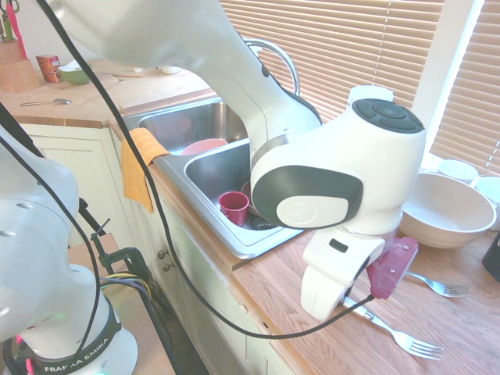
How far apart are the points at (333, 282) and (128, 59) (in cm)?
30.3
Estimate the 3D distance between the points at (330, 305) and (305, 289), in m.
0.034
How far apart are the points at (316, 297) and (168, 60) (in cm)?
30.1
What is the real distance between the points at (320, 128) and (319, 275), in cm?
17.3
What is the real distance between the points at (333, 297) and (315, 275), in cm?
3.1
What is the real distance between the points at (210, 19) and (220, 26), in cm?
3.3
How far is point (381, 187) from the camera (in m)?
0.301
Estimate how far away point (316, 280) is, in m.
0.365
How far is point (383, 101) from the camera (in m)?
0.305
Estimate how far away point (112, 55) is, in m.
0.217
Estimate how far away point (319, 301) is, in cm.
37.1
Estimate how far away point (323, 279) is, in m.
0.362
